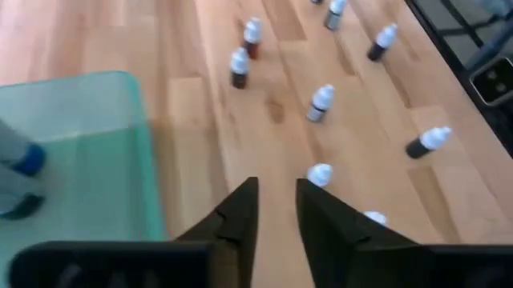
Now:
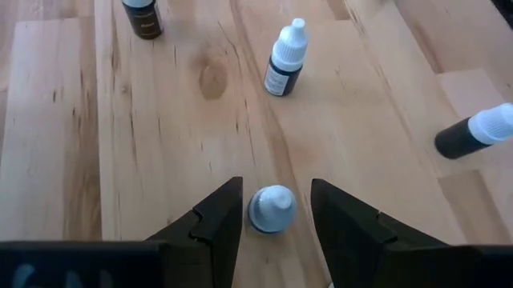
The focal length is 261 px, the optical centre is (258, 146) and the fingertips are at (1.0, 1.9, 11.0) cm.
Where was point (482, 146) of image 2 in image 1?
[430, 151]
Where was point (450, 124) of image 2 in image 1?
[413, 138]
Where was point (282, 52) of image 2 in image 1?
[319, 99]
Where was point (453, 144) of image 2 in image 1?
[414, 150]
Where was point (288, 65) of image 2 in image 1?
[322, 106]
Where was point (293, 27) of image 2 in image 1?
[326, 89]
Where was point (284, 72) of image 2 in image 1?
[320, 110]
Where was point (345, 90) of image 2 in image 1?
[353, 119]
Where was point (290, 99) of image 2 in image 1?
[321, 124]
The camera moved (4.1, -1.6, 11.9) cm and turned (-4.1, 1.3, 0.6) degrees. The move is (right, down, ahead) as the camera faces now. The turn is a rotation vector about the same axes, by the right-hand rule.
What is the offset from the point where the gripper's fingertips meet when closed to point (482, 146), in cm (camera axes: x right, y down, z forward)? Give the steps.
In image 1: (430, 151)
Lens distortion: small
Without the rotation = (430, 151) rotated by (4.1, -1.3, -0.6) degrees = (422, 131)
Disparity in x = 422 - 482 = -60 px
Pixels from centre = 422 - 258 = 164 px
Depth = (focal length · move right - pixels from centre · move ahead) / disparity = (261 · 4.1 - 164 · 11.9) / (-60) = (1070.1 - 1951.6) / (-60) = -881.5 / (-60) = 14.7 cm
Right of the camera ≈ 12.8 cm
Down from the camera ≈ 0.0 cm
Offset = (right, down, depth) - fingertips = (12.8, 0.0, 14.7) - (1.0, 1.9, 11.0) = (11.8, -1.9, 3.7) cm
Would the fingertips close on that exact spot? no
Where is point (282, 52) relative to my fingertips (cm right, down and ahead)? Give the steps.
In image 1: (319, 99)
Lens distortion: small
Without the rotation = (319, 99) rotated by (4.1, -1.3, -0.6) degrees = (313, 79)
Disparity in x = 313 - 282 = 31 px
Pixels from centre = 313 - 258 = 55 px
Depth = (focal length · move right - pixels from centre · move ahead) / disparity = (261 · 4.1 - 55 · 11.9) / 31 = (1070.1 - 654.5) / 31 = 415.6 / 31 = 13.4 cm
Right of the camera = (x - centre x) · depth / focal length = (282 - 258) · 13.4 / 261 = 1.2 cm
Down from the camera = (y - centre y) · depth / focal length = (52 - 146) · 13.4 / 261 = -4.8 cm
Offset = (right, down, depth) - fingertips = (1.2, -4.8, 13.4) - (1.0, 1.9, 11.0) = (0.2, -6.7, 2.4) cm
Would the fingertips close on that exact spot? no
